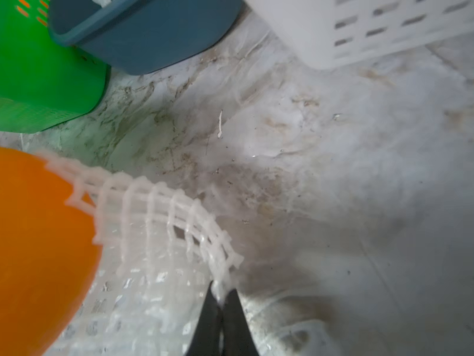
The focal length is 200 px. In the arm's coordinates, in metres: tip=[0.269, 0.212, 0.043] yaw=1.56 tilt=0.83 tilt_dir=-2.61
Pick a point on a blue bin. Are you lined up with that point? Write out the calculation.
Blue bin: pixel (142, 35)
Going straight down, the gripper lands at: (247, 277)
Gap right in the image ≈ -0.057 m
Gap up in the image ≈ 0.148 m
Image right, in the arm's axes = (cos(yaw), sin(yaw)) = (cos(1.56), sin(1.56)) = (0.011, 1.000)
Image up, in the arm's axes = (-sin(yaw), cos(yaw)) = (-1.000, 0.011)
Move = gap right * image right + gap up * image up = -0.057 * (0.011, 1.000) + 0.148 * (-1.000, 0.011) = (-0.149, -0.055) m
Target = tip + move = (0.269, 0.212) + (-0.149, -0.055) = (0.120, 0.157) m
Length of the move = sqrt((-0.149)^2 + (-0.055)^2) = 0.159 m
Lined up (within 0.02 m)? 0.159 >= 0.02, so no
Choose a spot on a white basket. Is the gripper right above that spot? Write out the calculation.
White basket: pixel (335, 32)
Going straight down, the gripper lands at: (247, 277)
Gap right in the image ≈ 0.057 m
Gap up in the image ≈ 0.100 m
Image right, in the arm's axes = (cos(yaw), sin(yaw)) = (cos(1.56), sin(1.56)) = (0.011, 1.000)
Image up, in the arm's axes = (-sin(yaw), cos(yaw)) = (-1.000, 0.011)
Move = gap right * image right + gap up * image up = 0.057 * (0.011, 1.000) + 0.100 * (-1.000, 0.011) = (-0.099, 0.058) m
Target = tip + move = (0.269, 0.212) + (-0.099, 0.058) = (0.170, 0.270) m
Length of the move = sqrt((-0.099)^2 + 0.058^2) = 0.115 m
Lined up (within 0.02 m)? 0.115 >= 0.02, so no
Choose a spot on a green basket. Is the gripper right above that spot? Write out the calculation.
Green basket: pixel (19, 84)
Going straight down, the gripper lands at: (247, 277)
Gap right in the image ≈ -0.167 m
Gap up in the image ≈ 0.132 m
Image right, in the arm's axes = (cos(yaw), sin(yaw)) = (cos(1.56), sin(1.56)) = (0.011, 1.000)
Image up, in the arm's axes = (-sin(yaw), cos(yaw)) = (-1.000, 0.011)
Move = gap right * image right + gap up * image up = -0.167 * (0.011, 1.000) + 0.132 * (-1.000, 0.011) = (-0.134, -0.166) m
Target = tip + move = (0.269, 0.212) + (-0.134, -0.166) = (0.135, 0.046) m
Length of the move = sqrt((-0.134)^2 + (-0.166)^2) = 0.213 m
Lined up (within 0.02 m)? 0.213 >= 0.02, so no
